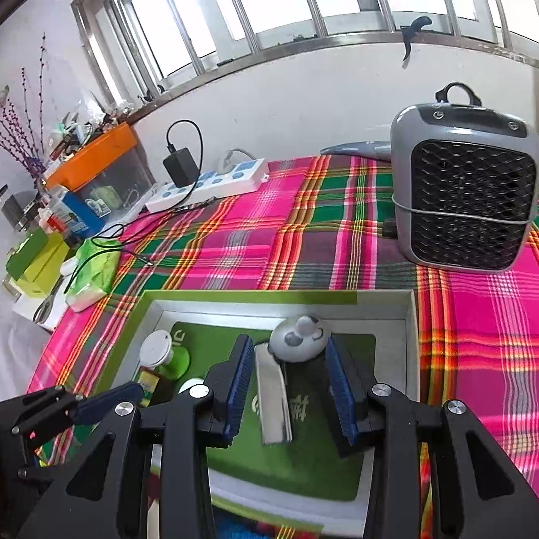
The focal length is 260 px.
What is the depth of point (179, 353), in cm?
19.7
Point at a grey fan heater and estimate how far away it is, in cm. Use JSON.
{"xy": [467, 165], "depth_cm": 11.5}
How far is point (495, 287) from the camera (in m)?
0.161
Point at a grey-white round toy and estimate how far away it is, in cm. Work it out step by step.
Position in the image: (299, 339)
Edges: (299, 316), (299, 362)
Size in pixels = 362 − 316 = 46 px
True size ≈ 3.0 cm
Depth = focal length × true size ÷ size in pixels = 260 × 3.0 ÷ 46 = 17.0 cm
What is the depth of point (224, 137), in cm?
51.7
